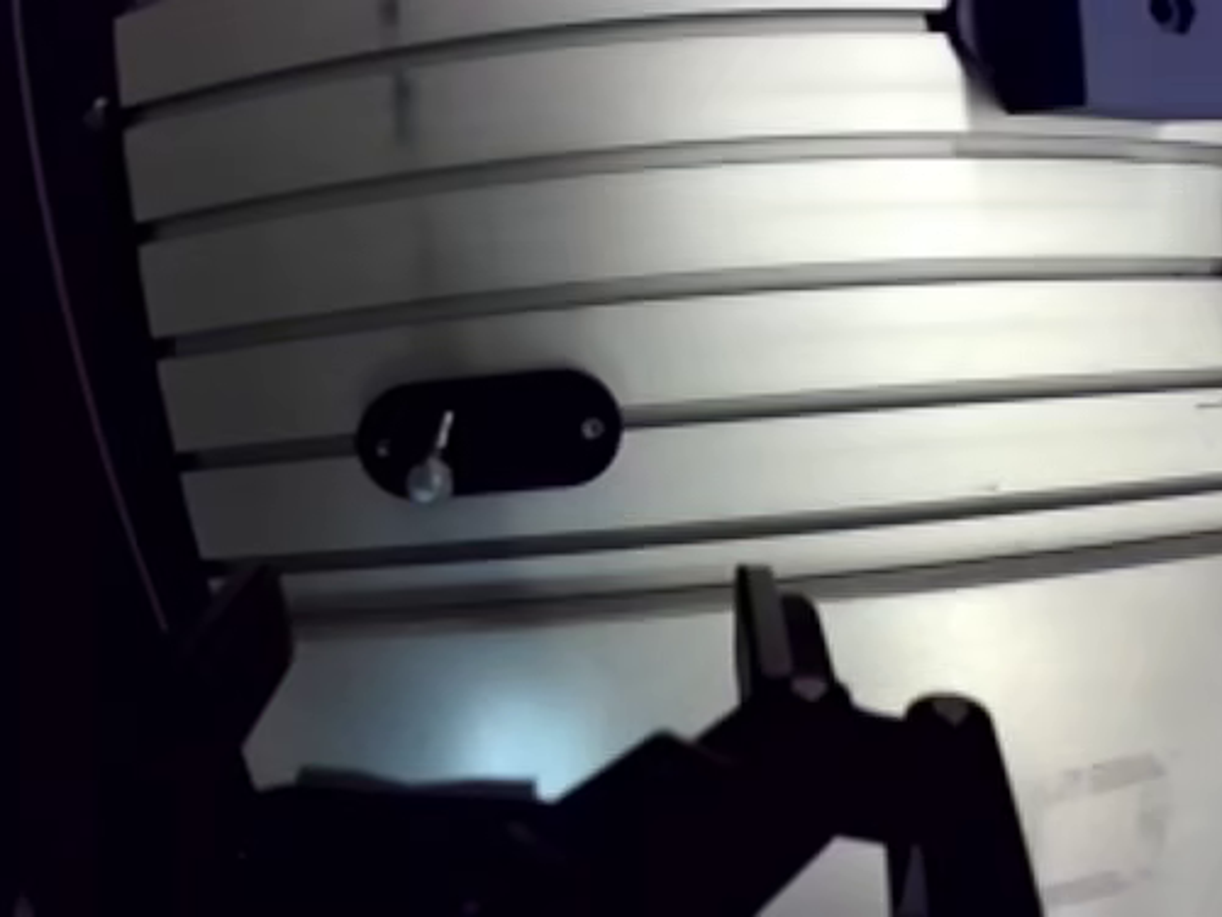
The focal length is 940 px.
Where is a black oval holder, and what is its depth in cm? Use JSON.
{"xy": [537, 428], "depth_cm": 35.3}
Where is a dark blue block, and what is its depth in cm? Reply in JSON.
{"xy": [1118, 59], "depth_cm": 25.9}
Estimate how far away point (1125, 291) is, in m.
0.355
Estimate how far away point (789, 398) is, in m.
0.371
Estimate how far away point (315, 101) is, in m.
0.320
